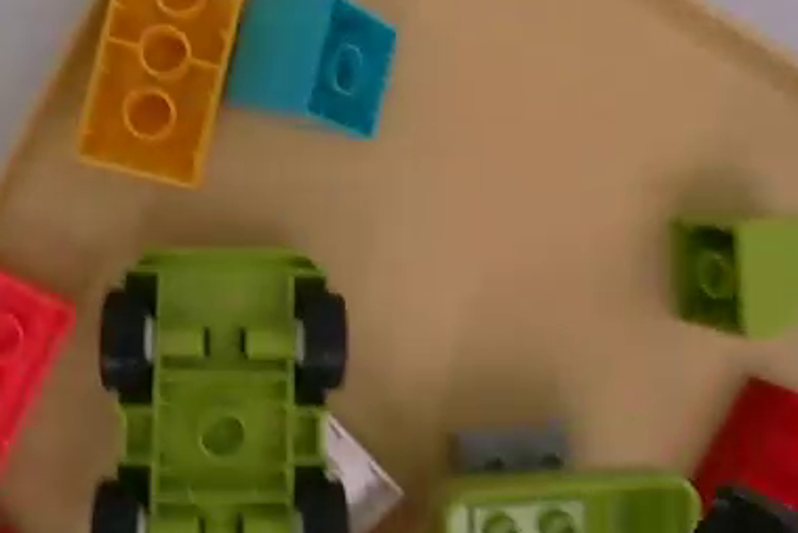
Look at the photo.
Prompt: Splitting the picture with one vertical line so the blue block at (312,55) and the orange block at (148,114) land on different sides, which side gets the orange block at (148,114): right or left?
A. right
B. left
Response: B

Prompt: Suppose the orange block at (148,114) is centered in the frame; which way should the camera turn to center the blue block at (312,55) instead, left or right?
A. right
B. left
Response: A

